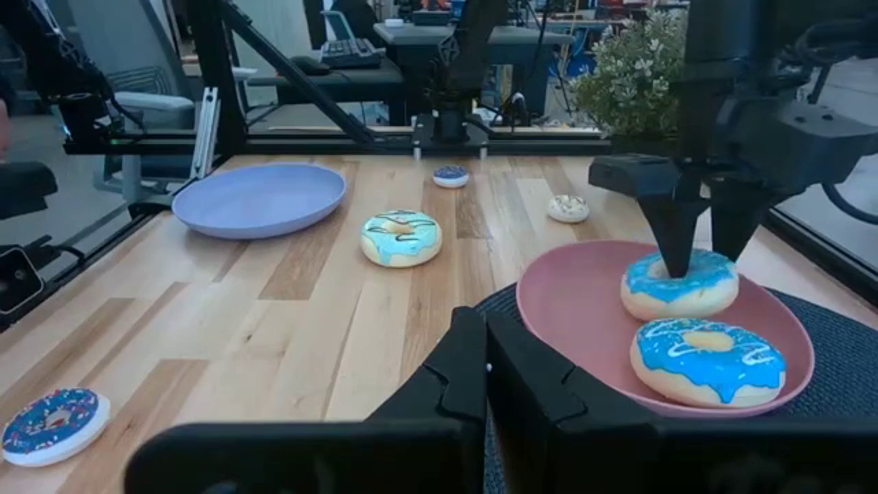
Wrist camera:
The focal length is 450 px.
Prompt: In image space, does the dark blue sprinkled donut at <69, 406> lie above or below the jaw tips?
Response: Below.

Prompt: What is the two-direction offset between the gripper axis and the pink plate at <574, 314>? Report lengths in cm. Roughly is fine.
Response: 9 centimeters right, 11 centimeters down.

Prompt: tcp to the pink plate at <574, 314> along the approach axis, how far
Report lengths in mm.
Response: About 210 millimeters.

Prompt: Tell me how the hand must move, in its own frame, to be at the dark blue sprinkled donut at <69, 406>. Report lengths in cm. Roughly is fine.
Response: 23 centimeters left, 12 centimeters down, 11 centimeters forward.

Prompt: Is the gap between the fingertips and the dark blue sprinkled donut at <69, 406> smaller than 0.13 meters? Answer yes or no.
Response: No.

